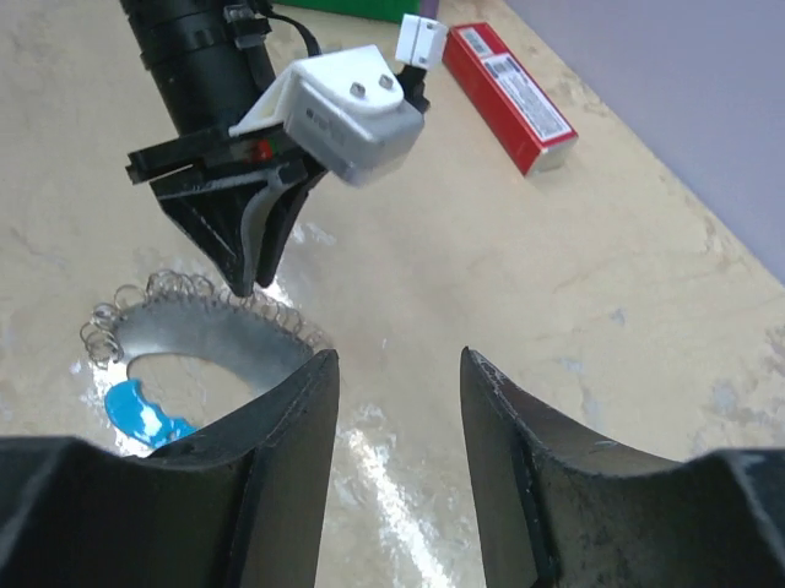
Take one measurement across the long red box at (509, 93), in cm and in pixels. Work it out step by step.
True size ≈ 6.2 cm
Edge pixels: (482, 114), (532, 77)
Size in pixels = √((532 - 482)² + (114 - 77)²) = 62 px
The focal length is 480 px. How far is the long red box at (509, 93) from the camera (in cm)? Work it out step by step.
Depth = focal length × true size / size in pixels = 480 × 6.2 / 62 = 48.0 cm
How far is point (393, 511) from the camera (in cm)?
34.7
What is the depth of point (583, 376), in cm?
40.9
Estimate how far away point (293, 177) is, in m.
0.22
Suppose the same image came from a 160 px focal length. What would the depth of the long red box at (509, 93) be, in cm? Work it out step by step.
Depth = focal length × true size / size in pixels = 160 × 6.2 / 62 = 16.0 cm
